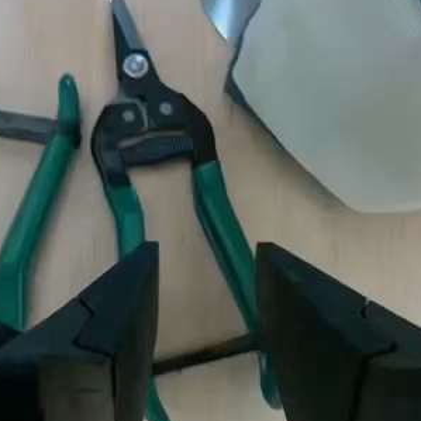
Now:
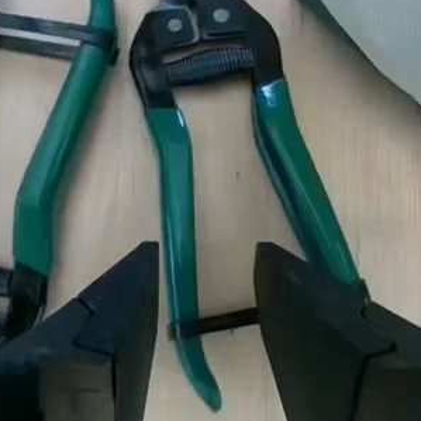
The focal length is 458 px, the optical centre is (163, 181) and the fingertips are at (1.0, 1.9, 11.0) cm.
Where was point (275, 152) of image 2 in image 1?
[210, 219]
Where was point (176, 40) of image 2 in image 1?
[130, 128]
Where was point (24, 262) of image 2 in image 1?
[1, 320]
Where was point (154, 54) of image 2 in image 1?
[111, 140]
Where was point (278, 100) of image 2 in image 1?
[212, 178]
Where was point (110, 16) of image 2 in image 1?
[75, 108]
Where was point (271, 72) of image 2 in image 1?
[207, 155]
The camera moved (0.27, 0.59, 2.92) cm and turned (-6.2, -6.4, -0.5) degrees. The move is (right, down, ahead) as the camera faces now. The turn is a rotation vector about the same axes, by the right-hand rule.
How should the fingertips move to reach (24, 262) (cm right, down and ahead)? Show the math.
In image 1: (1, 320)
Lens distortion: small
Without the rotation = (1, 320) rotated by (6.2, 6.4, 0.5) degrees = (59, 263)
Shift in x = 59 - 24 = 35 px
Pixels from centre = 59 - 163 = -104 px
Depth = (focal length * move right - pixels from centre * move ahead) / shift = (458 * 0.27 - (-104) * 2.92) / 35 = (123.66 - (-303.68)) / 35 = 427.34 / 35 = 12.2 cm
Right of the camera = (x - centre x) * depth / focal length = (24 - 163) * 12.2 / 458 = -3.7 cm
Down from the camera = (y - centre y) * depth / focal length = (262 - 181) * 12.2 / 458 = 2.2 cm
Offset = (right, down, depth) - fingertips = (-3.7, 2.2, 12.2) - (1.0, 1.9, 11.0) = (-4.7, 0.3, 1.2) cm
Is that point where the fingertips would close? maybe
